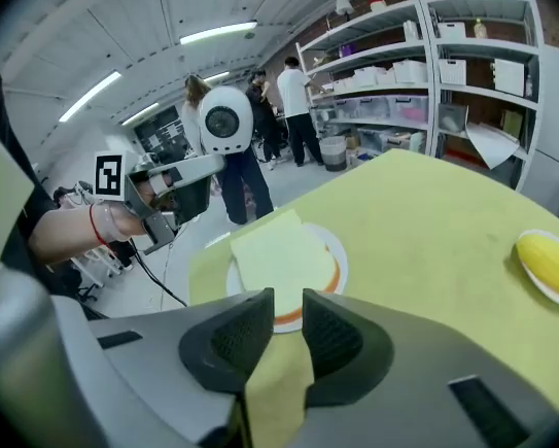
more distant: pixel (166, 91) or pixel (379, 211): pixel (166, 91)
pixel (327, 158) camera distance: 76.7 inches
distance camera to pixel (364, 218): 8.9 inches
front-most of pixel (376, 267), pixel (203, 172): pixel (376, 267)
